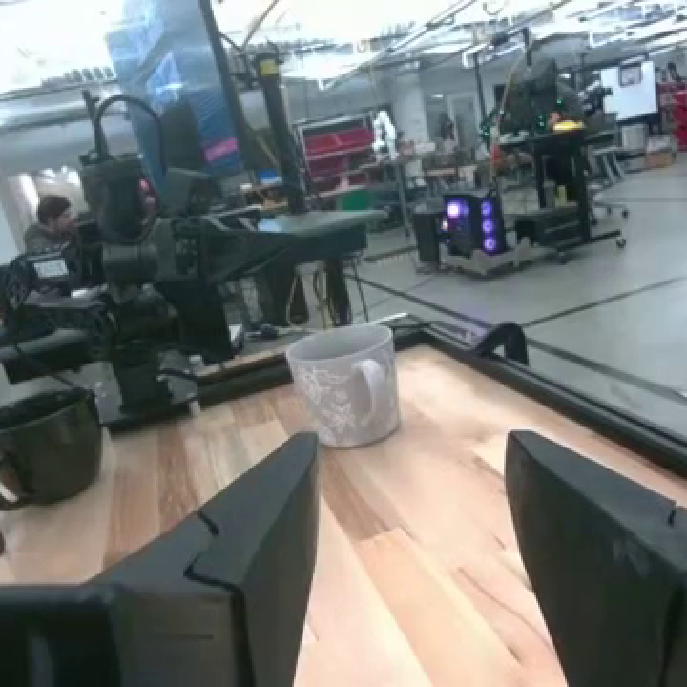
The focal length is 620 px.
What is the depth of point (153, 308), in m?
0.717
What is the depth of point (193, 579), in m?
0.059
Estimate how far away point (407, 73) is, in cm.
521.1
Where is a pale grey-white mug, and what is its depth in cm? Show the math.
Position in the image: (340, 361)
Endpoints: (302, 397), (395, 376)
Span in the image = sqrt((395 - 302)**2 + (397 - 376)**2) = 95 px
Real span ~ 8.8 cm
Depth = focal length * real span / span in the image = 620 * 8.8 / 95 = 57.4 cm
